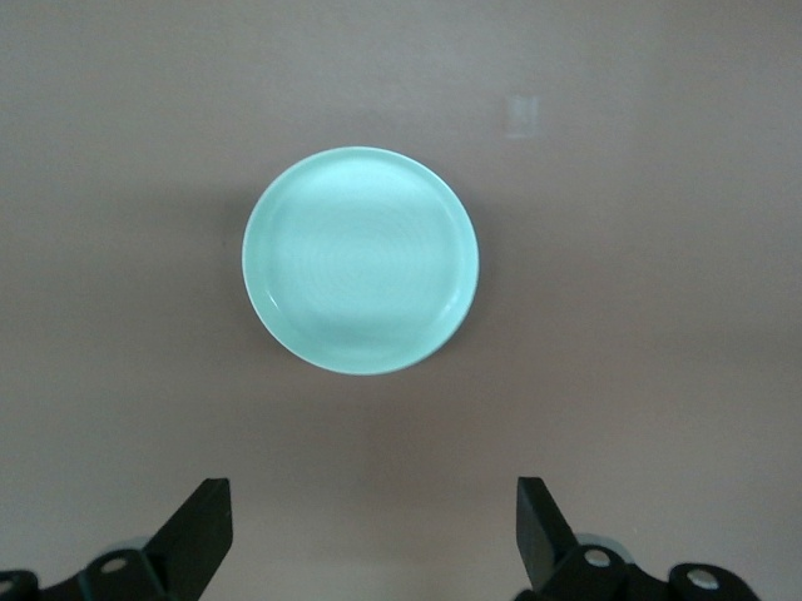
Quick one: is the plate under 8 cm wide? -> No.
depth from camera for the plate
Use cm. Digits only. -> 39.5
